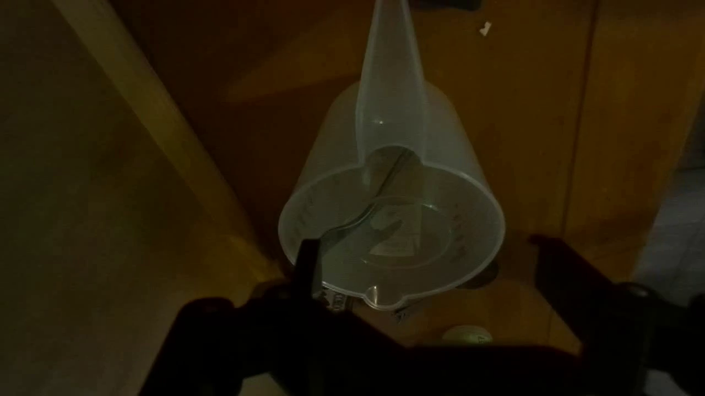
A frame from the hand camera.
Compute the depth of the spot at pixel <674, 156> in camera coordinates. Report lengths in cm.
32.9cm, roughly.
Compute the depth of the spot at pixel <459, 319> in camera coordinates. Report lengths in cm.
52.2cm, roughly.
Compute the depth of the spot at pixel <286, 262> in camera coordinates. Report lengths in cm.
45.8cm, roughly.
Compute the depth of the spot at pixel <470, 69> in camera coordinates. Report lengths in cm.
28.8cm, roughly.
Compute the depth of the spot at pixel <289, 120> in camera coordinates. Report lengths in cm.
32.8cm, roughly.
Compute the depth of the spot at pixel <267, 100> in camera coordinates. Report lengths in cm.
31.6cm, roughly.
